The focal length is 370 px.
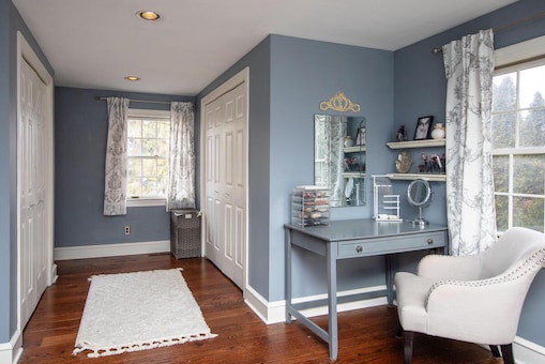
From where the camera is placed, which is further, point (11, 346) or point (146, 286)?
point (146, 286)

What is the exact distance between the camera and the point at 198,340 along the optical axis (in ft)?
8.83

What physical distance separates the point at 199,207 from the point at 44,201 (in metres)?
2.15

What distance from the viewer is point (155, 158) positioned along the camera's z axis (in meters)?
5.44

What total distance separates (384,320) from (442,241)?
83 centimetres

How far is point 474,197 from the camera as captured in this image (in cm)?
274

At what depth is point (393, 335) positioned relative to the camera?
286cm

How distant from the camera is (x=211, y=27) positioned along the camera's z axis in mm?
2840

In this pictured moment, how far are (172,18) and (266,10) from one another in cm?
70

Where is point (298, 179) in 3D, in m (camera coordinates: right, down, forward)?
(0.21, -0.02, 3.13)

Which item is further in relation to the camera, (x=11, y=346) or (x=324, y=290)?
(x=324, y=290)

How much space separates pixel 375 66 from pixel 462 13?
87 centimetres

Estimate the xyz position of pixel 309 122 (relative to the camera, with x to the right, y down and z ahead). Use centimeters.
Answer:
(32, -51, 317)

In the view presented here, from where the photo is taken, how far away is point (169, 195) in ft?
17.4

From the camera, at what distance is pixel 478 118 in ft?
8.85

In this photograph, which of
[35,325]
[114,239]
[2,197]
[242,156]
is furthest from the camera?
[114,239]

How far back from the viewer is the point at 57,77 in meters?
4.33

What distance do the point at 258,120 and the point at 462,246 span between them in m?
1.87

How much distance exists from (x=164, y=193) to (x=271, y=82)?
315 cm

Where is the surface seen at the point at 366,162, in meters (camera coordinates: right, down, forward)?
(0.86, -0.18, 3.45)

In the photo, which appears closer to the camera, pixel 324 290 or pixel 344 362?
pixel 344 362

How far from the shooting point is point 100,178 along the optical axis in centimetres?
508

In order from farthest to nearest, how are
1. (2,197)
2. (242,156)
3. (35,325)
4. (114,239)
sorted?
(114,239), (242,156), (35,325), (2,197)
